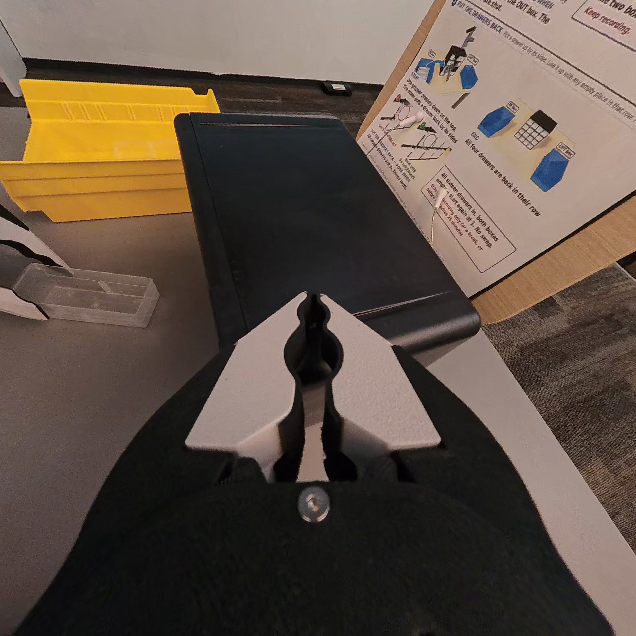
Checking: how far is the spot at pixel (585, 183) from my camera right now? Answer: 20.2 cm
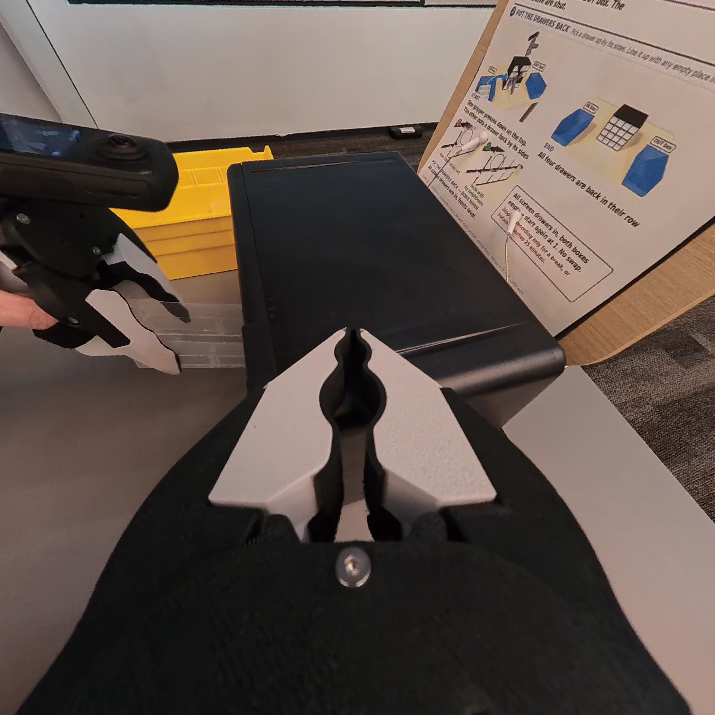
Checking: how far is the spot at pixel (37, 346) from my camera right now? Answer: 40.2 cm
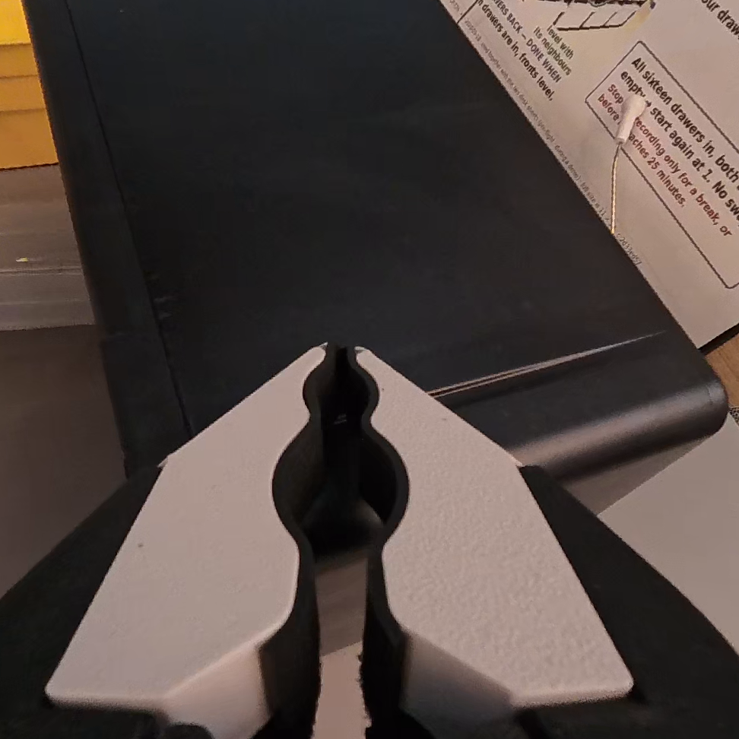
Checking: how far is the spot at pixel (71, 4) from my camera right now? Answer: 22.0 cm
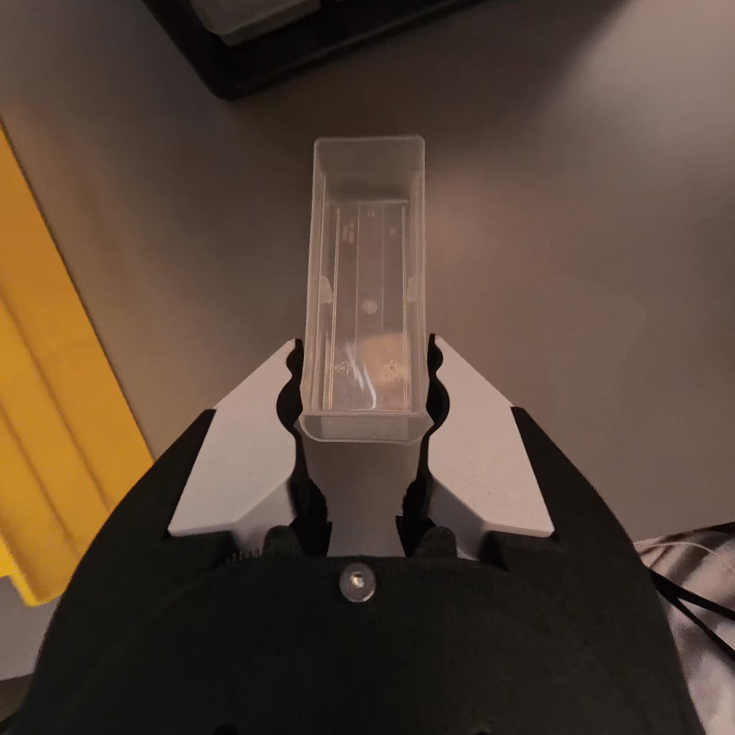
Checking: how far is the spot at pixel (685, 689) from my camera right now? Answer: 4.2 cm
